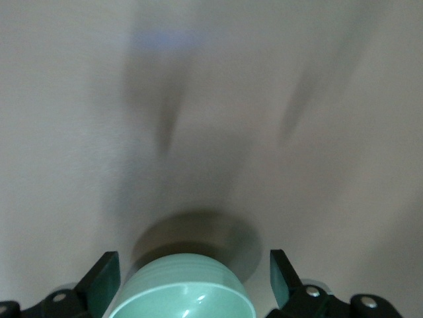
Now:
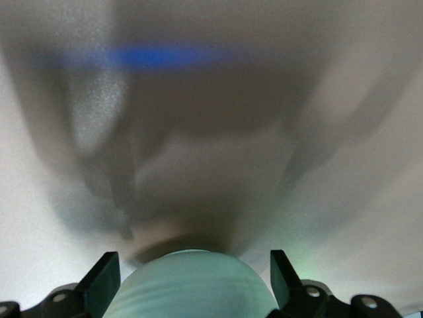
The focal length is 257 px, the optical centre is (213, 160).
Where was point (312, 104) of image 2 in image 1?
[262, 145]
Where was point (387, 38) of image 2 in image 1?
[295, 114]
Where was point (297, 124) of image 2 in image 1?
[255, 156]
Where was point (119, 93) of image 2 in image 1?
[161, 127]
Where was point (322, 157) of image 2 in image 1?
[272, 182]
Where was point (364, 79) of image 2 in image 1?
[288, 134]
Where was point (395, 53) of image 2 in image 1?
[301, 122]
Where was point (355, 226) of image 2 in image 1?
[305, 250]
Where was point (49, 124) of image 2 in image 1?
[120, 140]
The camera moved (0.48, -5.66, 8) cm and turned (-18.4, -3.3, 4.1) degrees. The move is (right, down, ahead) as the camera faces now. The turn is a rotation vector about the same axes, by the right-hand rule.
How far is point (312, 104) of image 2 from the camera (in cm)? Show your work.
Same point in image 1: (262, 145)
Lens distortion: small
Without the rotation = (262, 145) rotated by (18.4, 3.3, -4.1) degrees = (278, 52)
Disparity in y = 52 - 104 = -52 px
Pixels from centre = 52 - 160 = -108 px
Depth = (focal length * move down - pixels from centre * move ahead) / disparity = (257 * (-5.66) - (-108) * 8) / (-52) = (-1454.62 - (-864)) / (-52) = -590.62 / (-52) = 11.4 cm
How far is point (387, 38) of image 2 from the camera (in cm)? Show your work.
Same point in image 1: (295, 114)
Lens distortion: small
Without the rotation = (295, 114) rotated by (18.4, 3.3, -4.1) degrees = (316, 10)
Disparity in x = 316 - 387 = -71 px
Pixels from centre = 316 - 213 = 103 px
Depth = (focal length * move right - pixels from centre * move ahead) / disparity = (257 * 0.48 - 103 * 8) / (-71) = (123.36 - 824) / (-71) = -700.64 / (-71) = 9.9 cm
